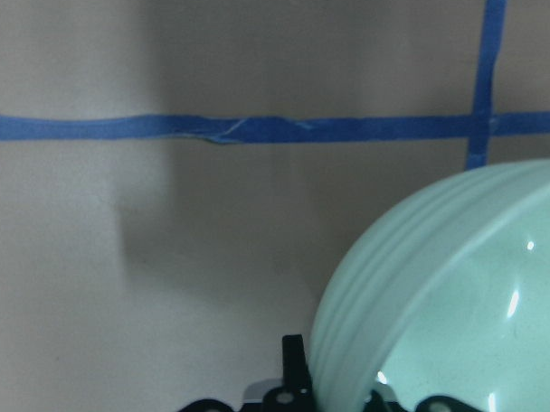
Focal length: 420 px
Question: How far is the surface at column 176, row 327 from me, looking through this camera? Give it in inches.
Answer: 7.0 inches

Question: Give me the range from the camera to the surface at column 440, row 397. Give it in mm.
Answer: 107 millimetres

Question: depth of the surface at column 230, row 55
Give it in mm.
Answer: 154 millimetres

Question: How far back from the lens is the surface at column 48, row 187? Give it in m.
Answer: 0.155 metres

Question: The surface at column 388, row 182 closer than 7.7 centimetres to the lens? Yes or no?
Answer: no

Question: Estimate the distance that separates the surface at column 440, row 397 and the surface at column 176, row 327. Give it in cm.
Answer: 11.1 centimetres

